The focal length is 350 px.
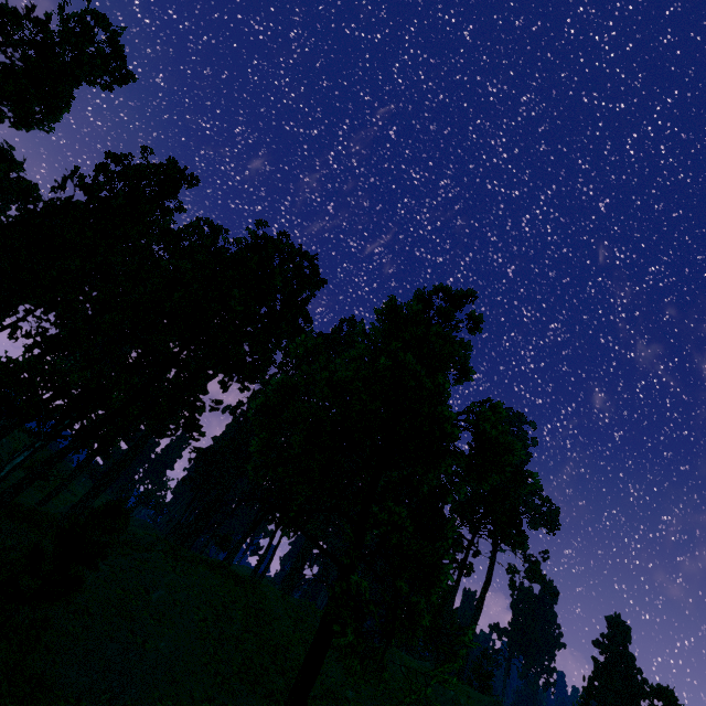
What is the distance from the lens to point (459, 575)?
140 ft

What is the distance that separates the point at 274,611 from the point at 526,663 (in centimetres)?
8525

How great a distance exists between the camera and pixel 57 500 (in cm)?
5272

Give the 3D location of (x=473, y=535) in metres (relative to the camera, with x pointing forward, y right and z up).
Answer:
(46.00, 15.74, -23.79)

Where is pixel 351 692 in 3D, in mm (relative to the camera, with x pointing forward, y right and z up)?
(24812, -116, -23843)

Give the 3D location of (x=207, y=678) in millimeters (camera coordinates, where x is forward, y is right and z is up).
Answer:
(18875, -7756, -17430)

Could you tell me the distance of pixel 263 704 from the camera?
18906mm

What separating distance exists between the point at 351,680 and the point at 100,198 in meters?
33.8

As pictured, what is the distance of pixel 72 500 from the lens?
57750mm

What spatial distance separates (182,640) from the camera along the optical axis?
19469mm

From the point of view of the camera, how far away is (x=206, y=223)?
46.4 m

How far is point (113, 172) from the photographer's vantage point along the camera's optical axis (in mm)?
30344

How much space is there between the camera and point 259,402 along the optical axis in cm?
1156

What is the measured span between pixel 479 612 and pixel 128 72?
90.1 metres

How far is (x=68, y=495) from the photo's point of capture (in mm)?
60062

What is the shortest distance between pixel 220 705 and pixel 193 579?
754cm
